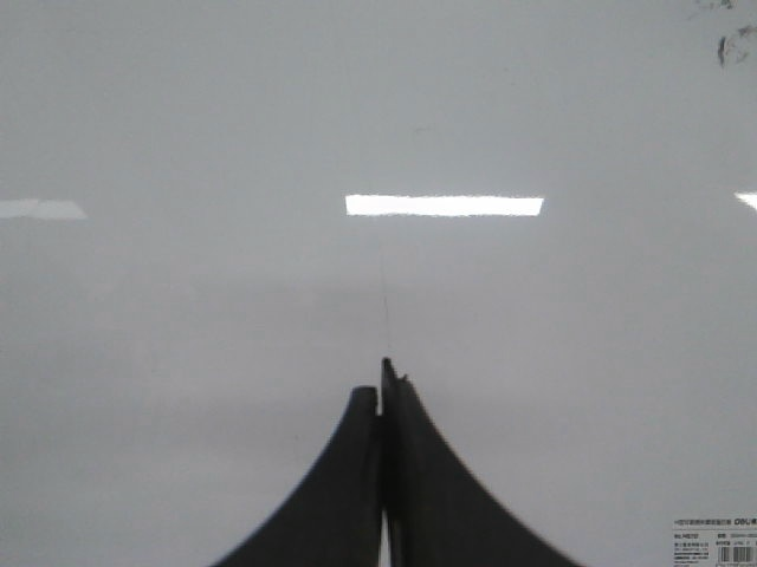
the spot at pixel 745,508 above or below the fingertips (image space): Below.
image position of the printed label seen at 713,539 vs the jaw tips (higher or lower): Lower.
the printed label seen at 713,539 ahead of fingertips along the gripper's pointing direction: 13 centimetres.
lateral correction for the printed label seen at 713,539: Right.
